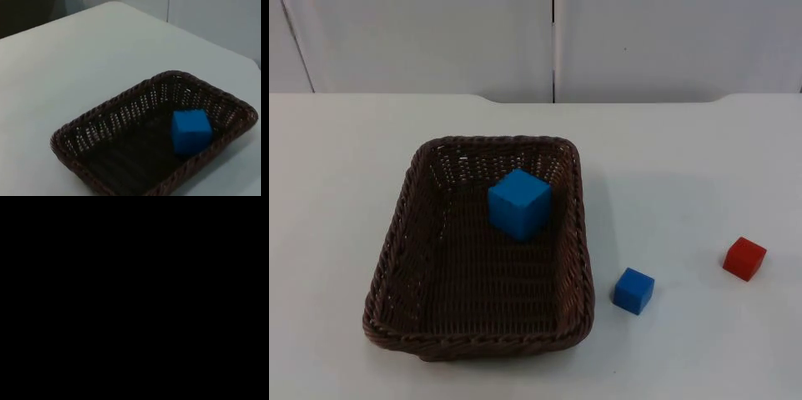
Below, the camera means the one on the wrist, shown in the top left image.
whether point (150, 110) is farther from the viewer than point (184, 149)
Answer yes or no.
Yes.

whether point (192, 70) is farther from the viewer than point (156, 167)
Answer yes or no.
Yes.

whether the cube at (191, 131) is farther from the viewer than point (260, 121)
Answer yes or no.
No.

